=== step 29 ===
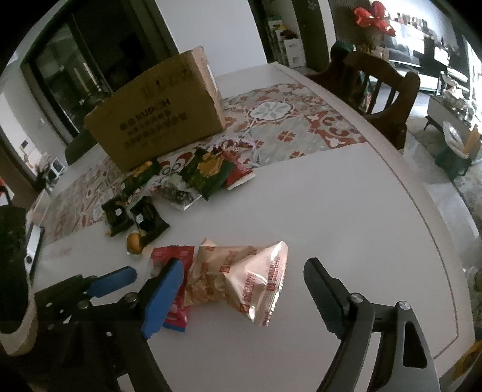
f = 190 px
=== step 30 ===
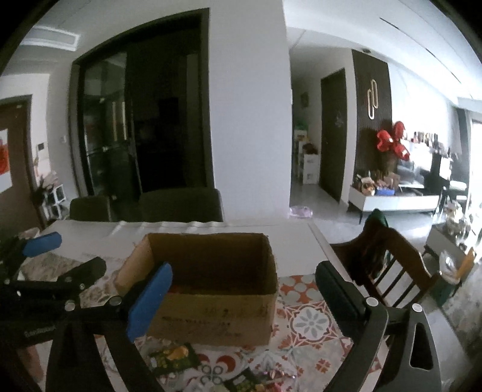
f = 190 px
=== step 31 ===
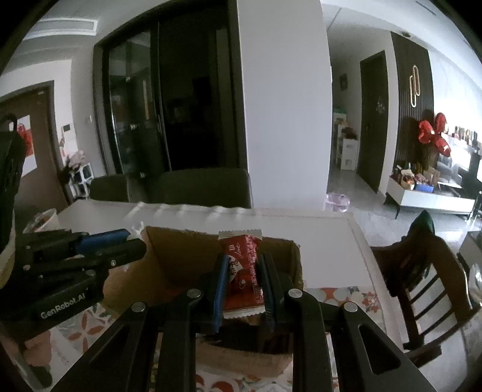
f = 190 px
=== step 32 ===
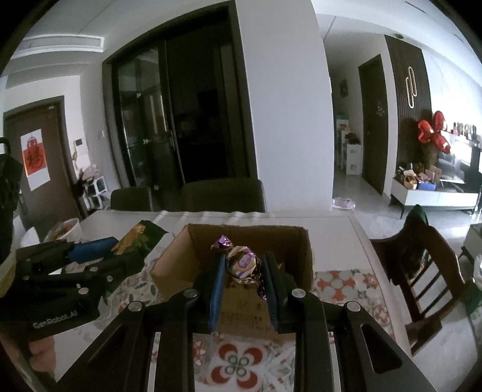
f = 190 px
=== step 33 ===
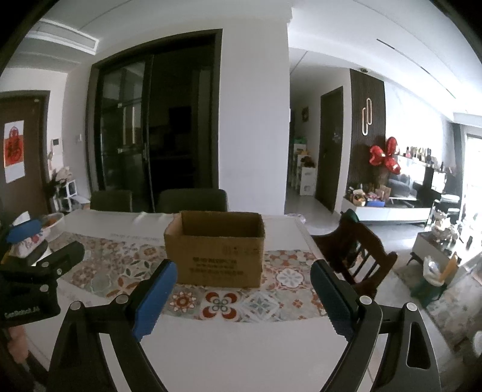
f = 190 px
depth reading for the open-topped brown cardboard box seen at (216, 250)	398mm.
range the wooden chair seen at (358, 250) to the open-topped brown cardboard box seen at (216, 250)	551mm.
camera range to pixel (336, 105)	2459mm.
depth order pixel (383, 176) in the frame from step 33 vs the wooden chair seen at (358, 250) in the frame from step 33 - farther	Pixel (383, 176) in the frame from step 33.
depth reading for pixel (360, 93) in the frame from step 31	2330mm.
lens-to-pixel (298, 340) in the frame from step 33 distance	291mm.
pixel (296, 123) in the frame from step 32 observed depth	1183mm.
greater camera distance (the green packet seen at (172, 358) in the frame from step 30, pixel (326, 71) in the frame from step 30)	Pixel (326, 71) in the frame from step 30.
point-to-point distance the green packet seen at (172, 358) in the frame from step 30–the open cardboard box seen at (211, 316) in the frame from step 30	133mm.
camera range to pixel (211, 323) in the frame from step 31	63mm.
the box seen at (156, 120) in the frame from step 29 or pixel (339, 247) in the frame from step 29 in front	Pixel (339, 247) in the frame from step 29.
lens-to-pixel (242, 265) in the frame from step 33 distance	410mm.
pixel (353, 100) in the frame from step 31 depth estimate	2657mm.
